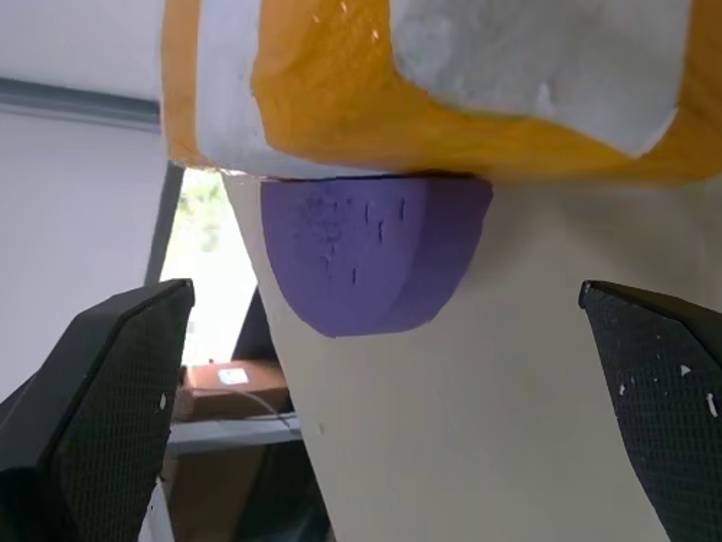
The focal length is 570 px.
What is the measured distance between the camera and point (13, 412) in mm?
60

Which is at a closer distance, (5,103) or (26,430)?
(26,430)

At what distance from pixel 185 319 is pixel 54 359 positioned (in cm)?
3.2

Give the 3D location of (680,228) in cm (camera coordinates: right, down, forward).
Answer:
(7.0, -0.9, 12.6)

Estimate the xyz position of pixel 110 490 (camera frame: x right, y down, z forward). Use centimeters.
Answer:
(-3.0, 2.7, 6.7)

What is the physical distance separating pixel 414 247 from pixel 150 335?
64 mm

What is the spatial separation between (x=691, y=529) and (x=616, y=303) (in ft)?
0.11

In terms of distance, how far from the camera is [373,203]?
0.14 metres

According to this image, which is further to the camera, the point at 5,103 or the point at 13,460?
the point at 5,103

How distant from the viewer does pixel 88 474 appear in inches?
2.45

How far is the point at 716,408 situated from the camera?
68mm

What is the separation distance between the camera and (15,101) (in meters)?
0.71

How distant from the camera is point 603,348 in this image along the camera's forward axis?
9.8cm

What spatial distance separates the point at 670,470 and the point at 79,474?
0.244 ft

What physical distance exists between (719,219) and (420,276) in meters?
0.06

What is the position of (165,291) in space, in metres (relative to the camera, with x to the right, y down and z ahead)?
(-0.032, 0.003, 0.092)

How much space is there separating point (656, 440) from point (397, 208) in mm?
70

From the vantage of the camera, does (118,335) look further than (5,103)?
No

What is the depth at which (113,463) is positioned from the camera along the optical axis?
0.07 meters

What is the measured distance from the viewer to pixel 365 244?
0.468 feet

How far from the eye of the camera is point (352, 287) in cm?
15.0
